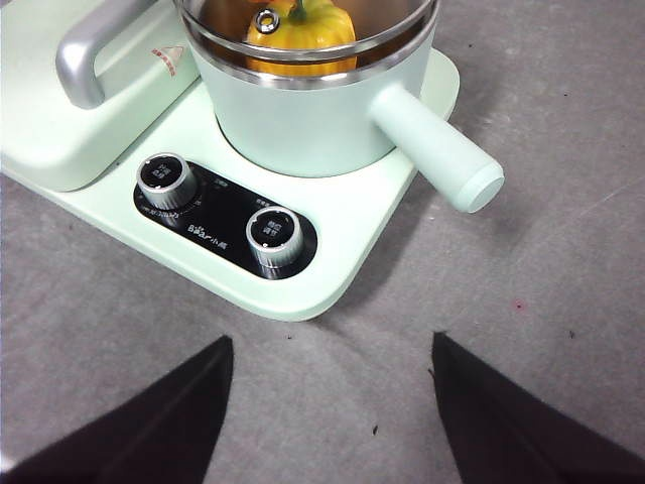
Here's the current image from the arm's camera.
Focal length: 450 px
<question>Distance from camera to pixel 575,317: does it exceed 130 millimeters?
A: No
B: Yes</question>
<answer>B</answer>
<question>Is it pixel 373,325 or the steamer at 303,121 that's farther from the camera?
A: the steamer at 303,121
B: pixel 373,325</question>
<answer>B</answer>
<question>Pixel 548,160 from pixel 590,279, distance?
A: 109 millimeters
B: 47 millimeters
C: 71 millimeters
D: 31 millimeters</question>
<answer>A</answer>
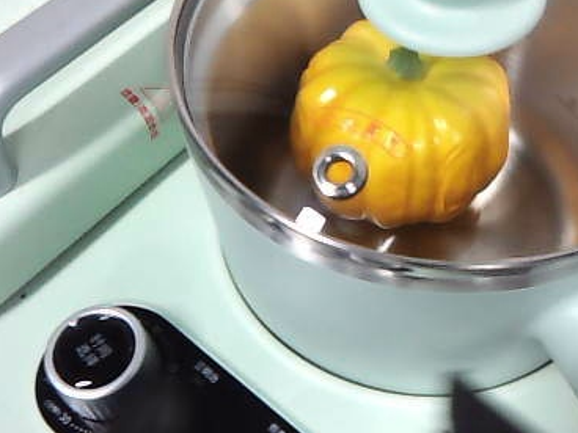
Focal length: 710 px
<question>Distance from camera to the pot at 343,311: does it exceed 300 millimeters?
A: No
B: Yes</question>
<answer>A</answer>
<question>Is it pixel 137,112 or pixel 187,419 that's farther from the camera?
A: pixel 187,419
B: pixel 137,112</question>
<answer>B</answer>
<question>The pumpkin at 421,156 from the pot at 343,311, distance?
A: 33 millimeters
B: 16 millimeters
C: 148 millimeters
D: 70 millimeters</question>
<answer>D</answer>
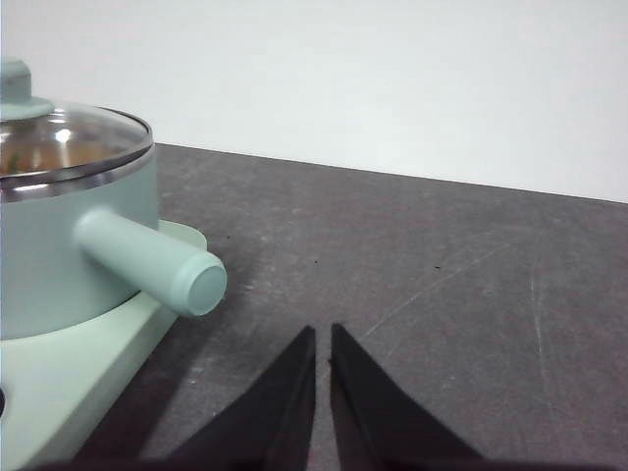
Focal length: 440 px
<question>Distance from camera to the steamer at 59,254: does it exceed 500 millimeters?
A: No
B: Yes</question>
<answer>A</answer>
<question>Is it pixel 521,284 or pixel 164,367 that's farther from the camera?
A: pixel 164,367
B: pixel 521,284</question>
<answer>B</answer>
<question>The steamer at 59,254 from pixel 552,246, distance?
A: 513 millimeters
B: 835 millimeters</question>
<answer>A</answer>
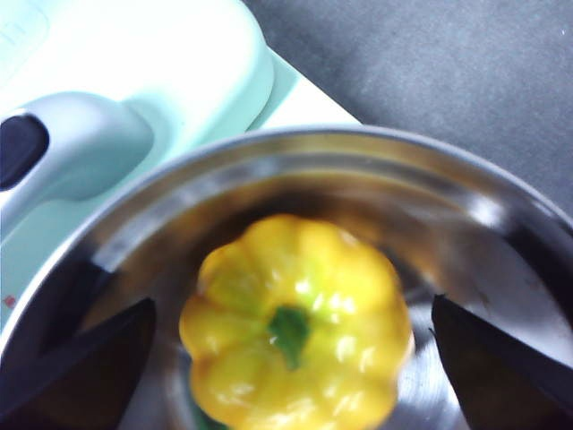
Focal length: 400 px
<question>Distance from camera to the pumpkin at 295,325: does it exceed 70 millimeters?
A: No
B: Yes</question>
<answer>B</answer>
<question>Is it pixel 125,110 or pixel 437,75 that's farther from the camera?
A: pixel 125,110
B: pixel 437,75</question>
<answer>B</answer>
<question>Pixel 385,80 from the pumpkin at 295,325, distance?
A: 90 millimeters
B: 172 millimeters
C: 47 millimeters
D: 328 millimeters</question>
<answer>B</answer>
